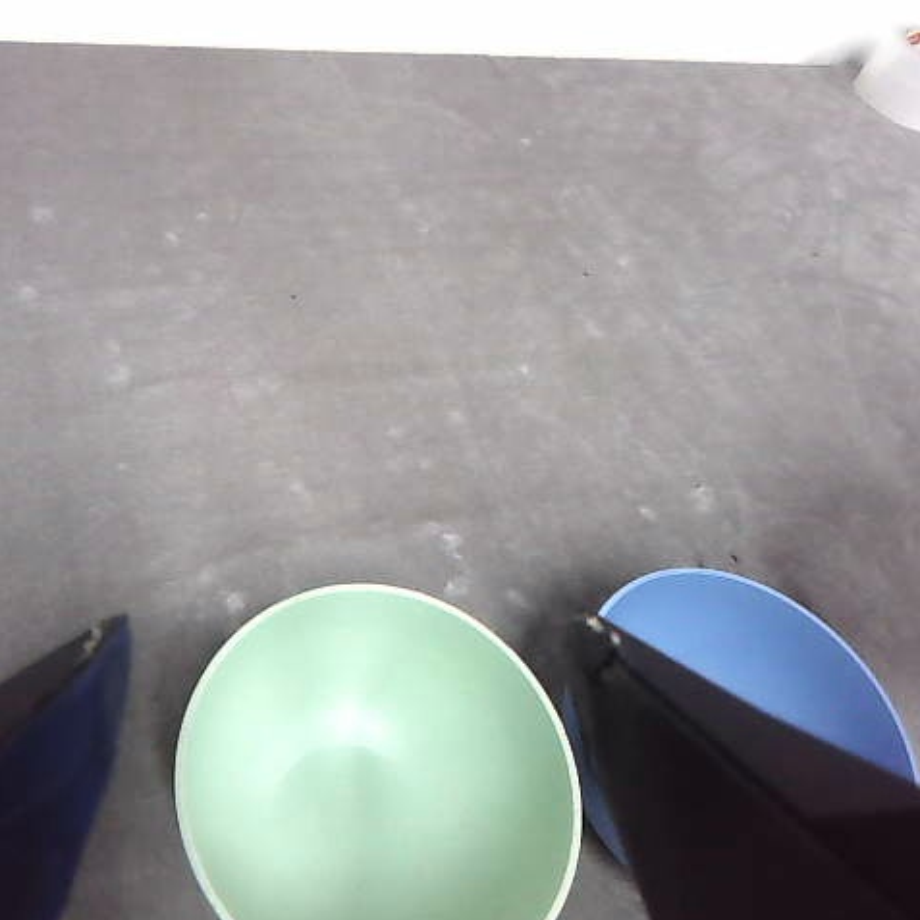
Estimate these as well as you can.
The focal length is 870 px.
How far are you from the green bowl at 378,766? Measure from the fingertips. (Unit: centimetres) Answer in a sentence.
The green bowl at 378,766 sits 27.3 centimetres from the gripper's fingertips.
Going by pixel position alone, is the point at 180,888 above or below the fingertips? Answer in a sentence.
In the 2D image, the point at 180,888 is below the fingertips.
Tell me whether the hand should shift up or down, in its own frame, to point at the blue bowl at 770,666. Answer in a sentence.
To aim directly at the blue bowl at 770,666, the end effector must shift, in its own frame, down.
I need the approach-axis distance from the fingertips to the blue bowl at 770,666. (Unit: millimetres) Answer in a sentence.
The fingertips would come level with the blue bowl at 770,666 after a forward move of 248 millimetres.
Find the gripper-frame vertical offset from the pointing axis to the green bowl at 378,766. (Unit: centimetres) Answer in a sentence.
The TCP, moving up or down in the tool frame to center on the green bowl at 378,766, needs to go 18.7 centimetres down.
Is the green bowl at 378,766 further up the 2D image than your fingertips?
No.
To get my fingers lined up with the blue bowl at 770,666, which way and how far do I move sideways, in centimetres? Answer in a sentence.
Centering the tool tip on the blue bowl at 770,666 calls for a sideways translation of 20.2 centimetres to the right.
